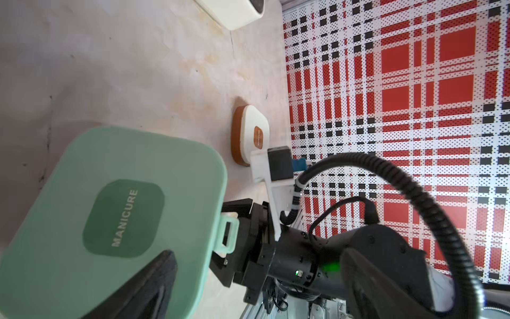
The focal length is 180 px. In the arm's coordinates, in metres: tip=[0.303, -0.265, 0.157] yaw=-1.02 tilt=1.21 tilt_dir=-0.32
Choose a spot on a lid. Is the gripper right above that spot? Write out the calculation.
Lid: at (110, 206)
Going straight down, the gripper lands at: (114, 233)
Gap right in the image ~ -0.036 m
Gap up in the image ~ 0.026 m
Image right, in the arm's axes = (cos(yaw), sin(yaw)) = (cos(-1.02), sin(-1.02)) = (0.523, -0.852)
Image up, in the arm's axes = (-sin(yaw), cos(yaw)) = (0.852, 0.523)
Move = gap right * image right + gap up * image up = -0.036 * (0.523, -0.852) + 0.026 * (0.852, 0.523) = (0.003, 0.044) m
Goal = tip + move = (0.303, -0.265) + (0.003, 0.044) = (0.306, -0.221) m
Length of the move = sqrt(0.003**2 + 0.044**2) = 0.044 m
Lined up (within 0.02 m)? 0.044 >= 0.02, so no
